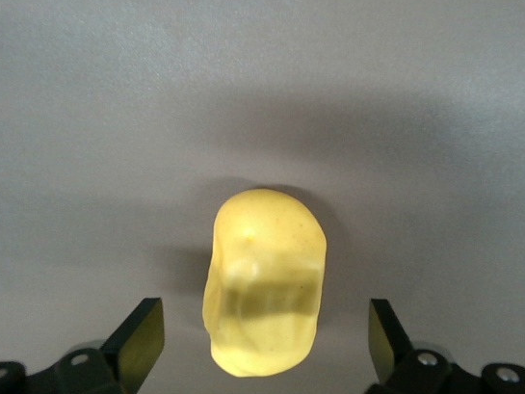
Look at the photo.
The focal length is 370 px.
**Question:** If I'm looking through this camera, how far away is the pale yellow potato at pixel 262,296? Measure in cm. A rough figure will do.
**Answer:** 15 centimeters

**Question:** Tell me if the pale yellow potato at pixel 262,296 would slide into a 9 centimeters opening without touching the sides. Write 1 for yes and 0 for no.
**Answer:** 1

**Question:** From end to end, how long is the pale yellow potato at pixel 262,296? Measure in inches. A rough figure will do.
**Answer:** 3 inches

